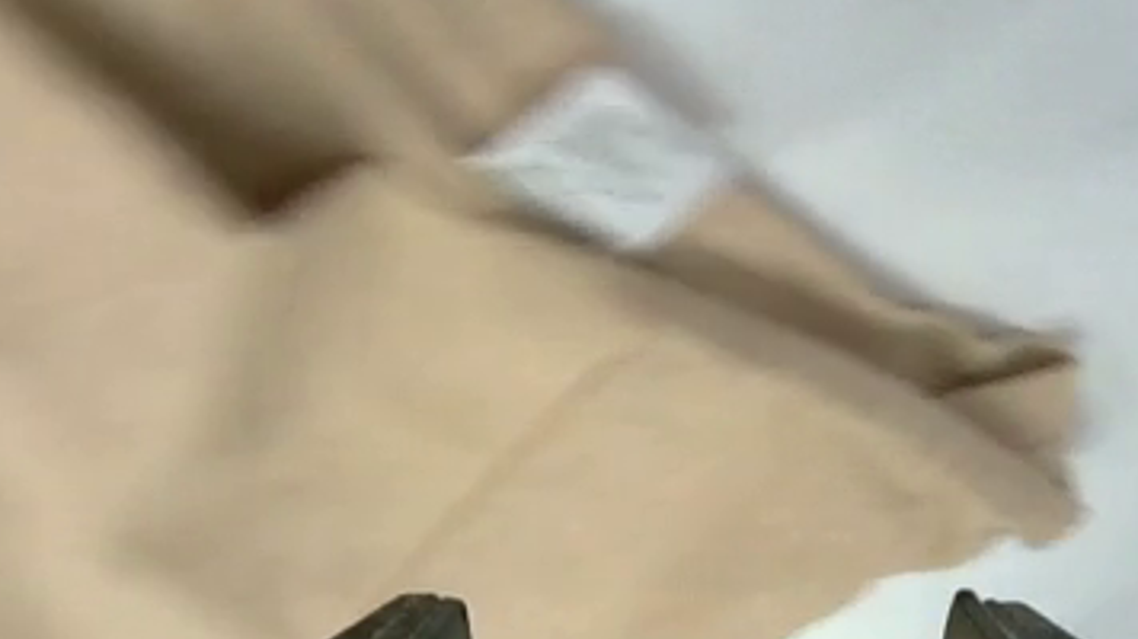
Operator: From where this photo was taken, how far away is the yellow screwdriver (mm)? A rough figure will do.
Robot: This image doesn't seem to have a yellow screwdriver in it.
